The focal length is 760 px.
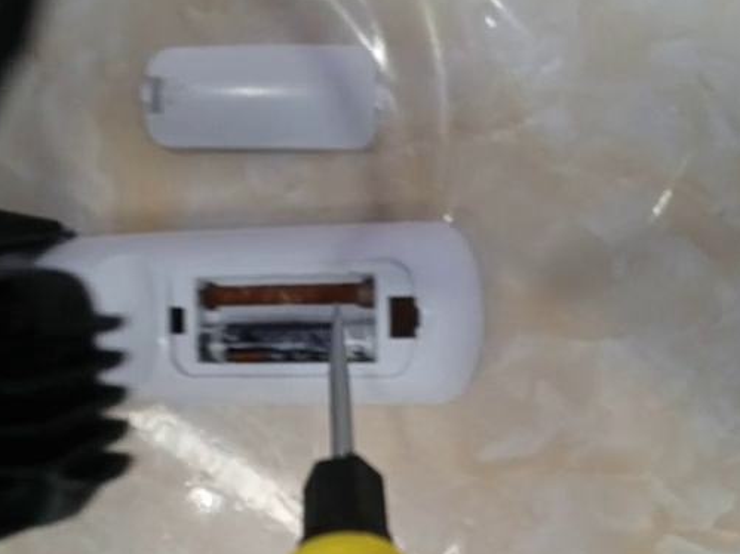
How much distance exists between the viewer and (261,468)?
205mm

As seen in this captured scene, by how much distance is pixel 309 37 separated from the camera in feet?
0.65

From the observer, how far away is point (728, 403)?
18.8 centimetres

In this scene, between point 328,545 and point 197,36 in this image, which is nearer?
point 328,545

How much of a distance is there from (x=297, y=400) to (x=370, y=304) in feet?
0.11

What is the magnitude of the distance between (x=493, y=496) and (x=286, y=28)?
0.14 meters

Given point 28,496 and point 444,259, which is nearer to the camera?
point 28,496

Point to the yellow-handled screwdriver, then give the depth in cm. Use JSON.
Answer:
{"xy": [343, 536], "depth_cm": 9.9}

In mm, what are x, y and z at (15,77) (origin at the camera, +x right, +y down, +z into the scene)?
(-105, -60, 208)

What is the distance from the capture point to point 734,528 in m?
0.19

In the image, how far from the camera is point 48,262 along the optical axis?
0.622 feet

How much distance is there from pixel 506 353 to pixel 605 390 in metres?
0.03

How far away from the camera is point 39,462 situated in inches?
3.20

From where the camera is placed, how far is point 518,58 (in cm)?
19.0

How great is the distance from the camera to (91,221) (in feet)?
0.68

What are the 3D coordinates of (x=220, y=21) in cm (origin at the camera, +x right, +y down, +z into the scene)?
(-4.1, -7.0, 20.0)

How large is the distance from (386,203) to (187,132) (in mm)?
56
